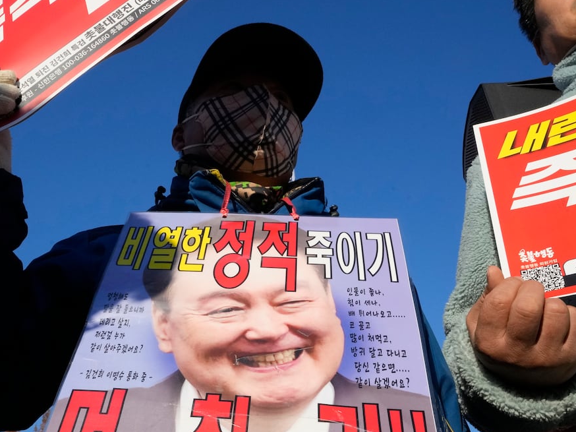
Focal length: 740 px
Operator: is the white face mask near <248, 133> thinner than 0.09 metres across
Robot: Nope
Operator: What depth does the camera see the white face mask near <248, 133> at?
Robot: I'd estimate 96.0 centimetres.
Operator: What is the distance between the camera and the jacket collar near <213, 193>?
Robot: The camera is 86.1 centimetres from the jacket collar near <213, 193>.
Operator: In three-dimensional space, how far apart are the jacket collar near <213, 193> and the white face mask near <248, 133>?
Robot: Approximately 13.7 centimetres.
